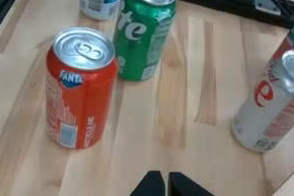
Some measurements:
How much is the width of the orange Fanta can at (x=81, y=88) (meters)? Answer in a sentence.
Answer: Edge to edge, the orange Fanta can at (x=81, y=88) spans 0.061 m.
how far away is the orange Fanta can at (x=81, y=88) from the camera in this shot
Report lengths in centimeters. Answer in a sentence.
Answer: Seen from the camera, the orange Fanta can at (x=81, y=88) lies at a depth of 28.6 cm.
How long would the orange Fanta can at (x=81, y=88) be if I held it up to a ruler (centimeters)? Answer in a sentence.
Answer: Tip to tip, the orange Fanta can at (x=81, y=88) measures about 12.6 cm.
